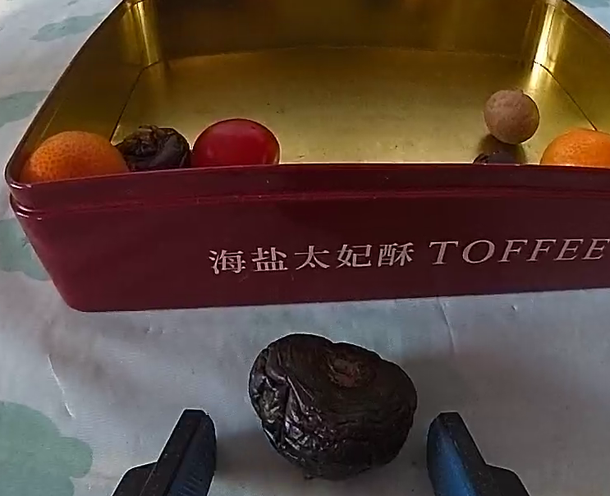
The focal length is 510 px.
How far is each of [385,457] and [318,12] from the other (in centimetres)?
23.2

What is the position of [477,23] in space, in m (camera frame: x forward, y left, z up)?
(0.258, -0.097, 0.130)

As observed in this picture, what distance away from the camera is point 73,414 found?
12.7cm

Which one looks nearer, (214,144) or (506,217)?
(506,217)

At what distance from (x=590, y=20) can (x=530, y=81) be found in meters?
0.056

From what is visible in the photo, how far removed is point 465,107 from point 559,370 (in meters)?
0.144

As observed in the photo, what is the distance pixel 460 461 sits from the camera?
8.9 centimetres

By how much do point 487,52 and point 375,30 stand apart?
68 mm

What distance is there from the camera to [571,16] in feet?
0.732

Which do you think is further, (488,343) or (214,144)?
(214,144)

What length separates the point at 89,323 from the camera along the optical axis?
149 millimetres

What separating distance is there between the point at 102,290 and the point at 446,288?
10.5cm

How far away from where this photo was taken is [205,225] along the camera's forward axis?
0.422ft

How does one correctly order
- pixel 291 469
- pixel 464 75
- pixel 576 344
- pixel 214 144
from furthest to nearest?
pixel 464 75 → pixel 214 144 → pixel 576 344 → pixel 291 469

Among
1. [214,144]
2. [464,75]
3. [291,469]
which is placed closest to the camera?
[291,469]

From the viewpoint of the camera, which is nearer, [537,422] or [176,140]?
[537,422]

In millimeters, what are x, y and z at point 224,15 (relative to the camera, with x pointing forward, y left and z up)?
(253, 44, 127)

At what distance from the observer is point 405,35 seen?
0.874ft

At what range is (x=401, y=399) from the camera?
4.22 inches

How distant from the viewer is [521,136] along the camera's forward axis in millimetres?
201

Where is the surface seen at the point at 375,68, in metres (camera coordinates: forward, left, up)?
(0.257, -0.037, 0.096)

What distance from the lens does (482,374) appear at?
13.4 cm

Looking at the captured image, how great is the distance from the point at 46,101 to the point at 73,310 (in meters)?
0.071
